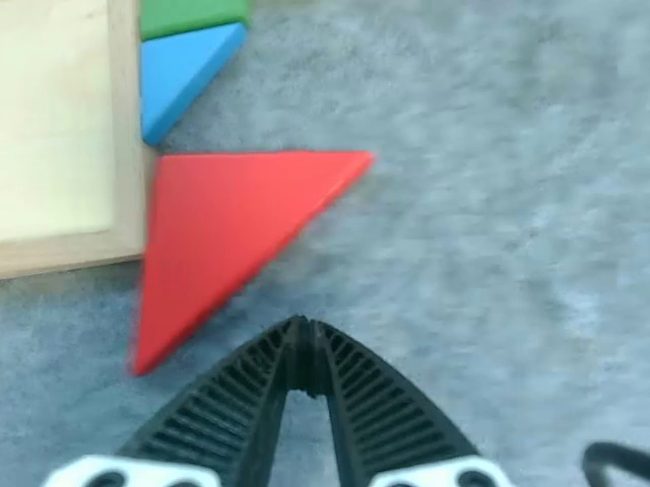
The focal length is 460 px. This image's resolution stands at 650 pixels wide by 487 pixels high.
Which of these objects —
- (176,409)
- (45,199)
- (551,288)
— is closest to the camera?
(176,409)

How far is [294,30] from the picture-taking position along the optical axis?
0.15m

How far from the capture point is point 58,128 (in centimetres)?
15.5

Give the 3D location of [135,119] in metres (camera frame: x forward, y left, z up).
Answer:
(0.147, 0.064, 0.040)

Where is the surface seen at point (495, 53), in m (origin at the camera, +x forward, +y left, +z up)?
(0.142, -0.049, 0.059)

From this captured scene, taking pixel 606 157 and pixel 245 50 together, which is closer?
pixel 606 157

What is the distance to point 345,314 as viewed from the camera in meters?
0.14

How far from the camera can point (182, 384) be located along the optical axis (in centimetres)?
13.9

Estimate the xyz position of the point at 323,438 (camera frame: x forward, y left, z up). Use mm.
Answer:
(131, 4, -56)

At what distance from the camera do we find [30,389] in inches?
5.72

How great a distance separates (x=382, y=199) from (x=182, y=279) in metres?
0.06

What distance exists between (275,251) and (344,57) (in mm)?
67

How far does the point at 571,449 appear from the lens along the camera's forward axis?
0.403 feet

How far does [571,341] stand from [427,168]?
63 millimetres

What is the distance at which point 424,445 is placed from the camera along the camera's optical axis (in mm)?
83

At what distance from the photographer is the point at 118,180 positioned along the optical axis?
14.4 centimetres

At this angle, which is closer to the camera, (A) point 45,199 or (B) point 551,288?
(B) point 551,288

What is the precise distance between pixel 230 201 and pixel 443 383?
81 mm

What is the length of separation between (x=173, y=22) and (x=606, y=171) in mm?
141

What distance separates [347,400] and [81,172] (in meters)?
0.12

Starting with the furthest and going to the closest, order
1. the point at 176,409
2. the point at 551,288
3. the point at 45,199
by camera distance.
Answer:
the point at 45,199 > the point at 551,288 > the point at 176,409

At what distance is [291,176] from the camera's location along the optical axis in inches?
5.31
